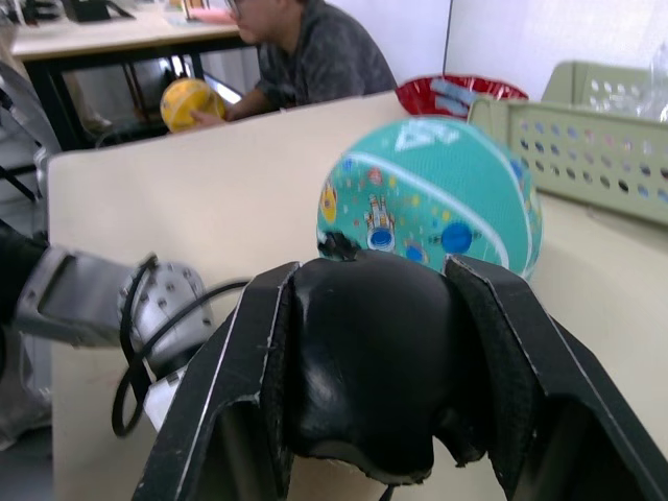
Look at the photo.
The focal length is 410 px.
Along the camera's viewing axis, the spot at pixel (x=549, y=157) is 0.491 m out.
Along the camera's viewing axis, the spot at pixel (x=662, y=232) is 0.452 m out.
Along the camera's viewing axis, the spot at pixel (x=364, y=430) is 0.062 m out.
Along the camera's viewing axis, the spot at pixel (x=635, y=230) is 0.458 m out.
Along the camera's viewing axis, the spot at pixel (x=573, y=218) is 0.481 m out.
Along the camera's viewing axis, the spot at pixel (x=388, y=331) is 0.069 m out.
